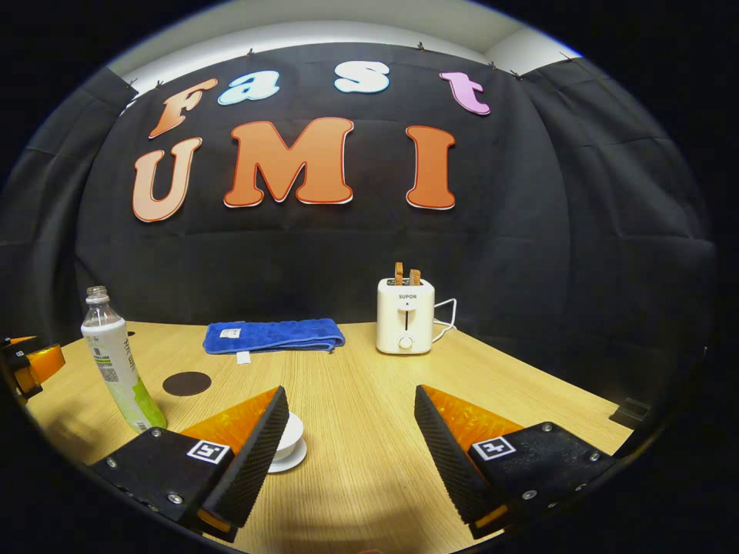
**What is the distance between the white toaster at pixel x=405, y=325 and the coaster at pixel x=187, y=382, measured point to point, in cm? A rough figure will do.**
roughly 47 cm

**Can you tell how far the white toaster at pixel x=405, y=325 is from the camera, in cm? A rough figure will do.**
roughly 53 cm

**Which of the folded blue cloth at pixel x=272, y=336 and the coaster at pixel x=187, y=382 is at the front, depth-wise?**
the coaster

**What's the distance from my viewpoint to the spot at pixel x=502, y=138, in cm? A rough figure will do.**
roughly 73 cm

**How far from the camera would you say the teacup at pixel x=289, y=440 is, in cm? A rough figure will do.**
roughly 18 cm

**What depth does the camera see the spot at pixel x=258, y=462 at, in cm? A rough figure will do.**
roughly 7 cm

